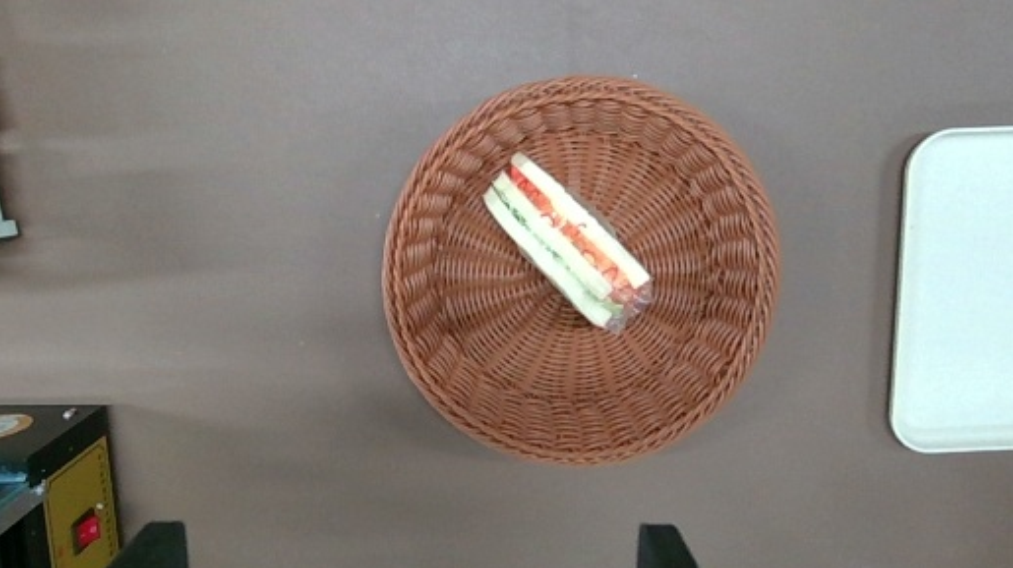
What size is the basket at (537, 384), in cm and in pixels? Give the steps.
Real size ≈ 29.1 cm
Edges: (384, 270), (777, 270)
Size in pixels = 777 − 384 = 393 px
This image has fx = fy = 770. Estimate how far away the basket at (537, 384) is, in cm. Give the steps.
Depth = focal length × real size ÷ size in pixels = 770 × 29.1 ÷ 393 = 57.0 cm
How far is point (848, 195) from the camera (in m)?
0.604
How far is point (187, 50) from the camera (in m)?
0.595
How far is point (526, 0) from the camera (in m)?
0.582
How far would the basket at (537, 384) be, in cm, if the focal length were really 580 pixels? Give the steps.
Depth = focal length × real size ÷ size in pixels = 580 × 29.1 ÷ 393 = 42.9 cm
